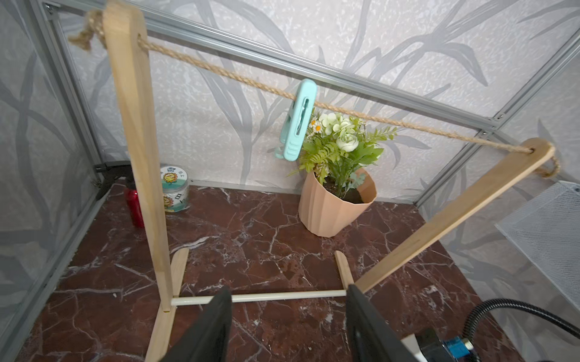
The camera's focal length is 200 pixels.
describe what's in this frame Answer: A wooden frame with a rope strung across it and a light blue clip hanging on the rope stands on a dark reddish-brown marbled surface, with a potted plant with white flowers behind it and two dark gripper fingers at the bottom edge.
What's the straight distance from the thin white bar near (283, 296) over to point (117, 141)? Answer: 0.559 m
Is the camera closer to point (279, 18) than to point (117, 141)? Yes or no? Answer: yes
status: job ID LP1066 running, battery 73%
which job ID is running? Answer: The job ID running is LP1066.
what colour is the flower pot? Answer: Light pink/peach
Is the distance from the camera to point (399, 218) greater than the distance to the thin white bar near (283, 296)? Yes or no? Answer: yes
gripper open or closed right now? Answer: The gripper is open, with a gap between its two dark fingers.
